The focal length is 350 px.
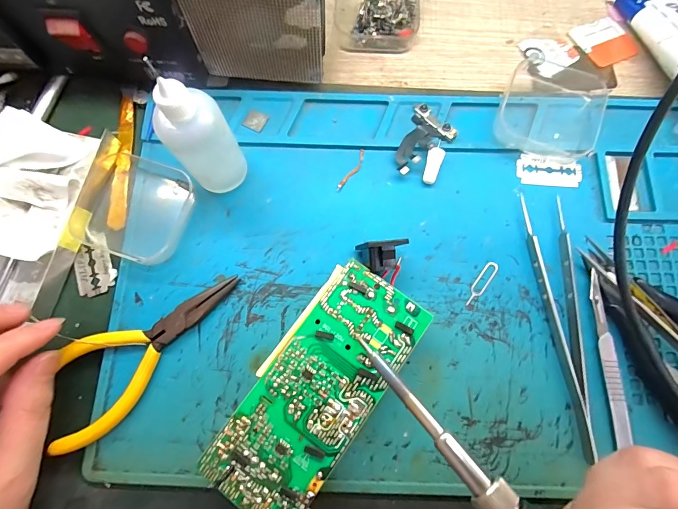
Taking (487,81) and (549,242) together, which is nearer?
(549,242)

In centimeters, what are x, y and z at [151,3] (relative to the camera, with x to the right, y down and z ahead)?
(-9.9, -13.2, 18.6)

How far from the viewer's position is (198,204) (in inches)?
9.07

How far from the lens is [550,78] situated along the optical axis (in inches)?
10.13

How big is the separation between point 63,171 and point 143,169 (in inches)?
2.09

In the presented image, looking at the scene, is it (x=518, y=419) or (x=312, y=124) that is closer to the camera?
(x=518, y=419)

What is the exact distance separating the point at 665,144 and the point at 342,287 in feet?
0.798

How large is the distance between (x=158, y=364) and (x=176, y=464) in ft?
0.183

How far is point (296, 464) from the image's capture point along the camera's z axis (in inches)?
6.89

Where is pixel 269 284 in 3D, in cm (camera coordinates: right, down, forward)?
(-4.3, 1.9, 22.0)

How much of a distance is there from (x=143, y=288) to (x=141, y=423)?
0.078 m

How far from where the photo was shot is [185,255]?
0.223 meters

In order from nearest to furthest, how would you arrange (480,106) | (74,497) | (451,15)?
(74,497) → (480,106) → (451,15)

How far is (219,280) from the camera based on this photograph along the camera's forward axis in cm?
22.0

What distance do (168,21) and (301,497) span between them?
0.858ft

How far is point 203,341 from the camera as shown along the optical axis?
0.212 meters

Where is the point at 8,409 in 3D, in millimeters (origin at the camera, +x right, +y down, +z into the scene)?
(-159, 74, 170)

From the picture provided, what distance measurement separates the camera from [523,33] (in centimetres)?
27.0

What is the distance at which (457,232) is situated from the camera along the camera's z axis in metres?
0.229

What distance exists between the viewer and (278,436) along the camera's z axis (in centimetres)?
17.8

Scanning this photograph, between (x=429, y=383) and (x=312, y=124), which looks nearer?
(x=429, y=383)

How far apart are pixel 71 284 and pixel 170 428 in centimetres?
11.1

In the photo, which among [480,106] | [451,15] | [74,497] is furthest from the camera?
[451,15]
